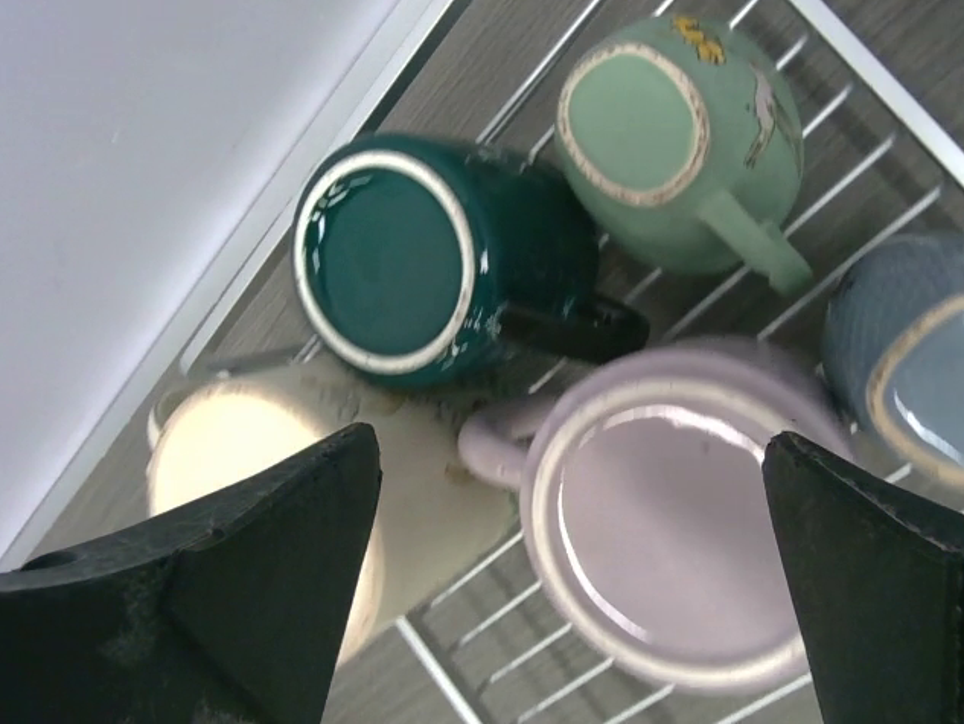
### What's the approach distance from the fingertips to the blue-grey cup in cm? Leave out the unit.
1.2

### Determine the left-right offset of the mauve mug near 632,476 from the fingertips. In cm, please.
right 1.7

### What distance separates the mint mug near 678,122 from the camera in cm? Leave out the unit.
19.0

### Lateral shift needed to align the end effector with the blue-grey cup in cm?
right 8.9

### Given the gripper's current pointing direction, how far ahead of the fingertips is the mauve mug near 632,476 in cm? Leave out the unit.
1.4

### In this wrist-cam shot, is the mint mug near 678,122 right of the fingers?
yes

